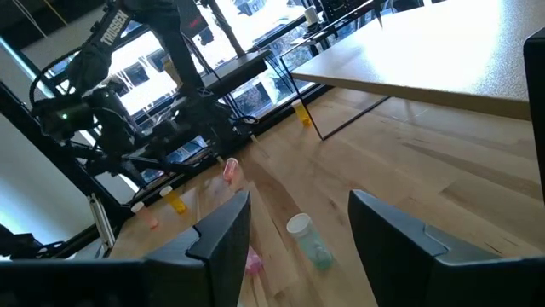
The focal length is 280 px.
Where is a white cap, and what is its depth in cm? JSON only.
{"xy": [300, 223], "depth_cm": 28.5}
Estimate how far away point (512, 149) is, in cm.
31.0
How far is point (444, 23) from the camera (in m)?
0.302
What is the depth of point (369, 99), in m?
0.601
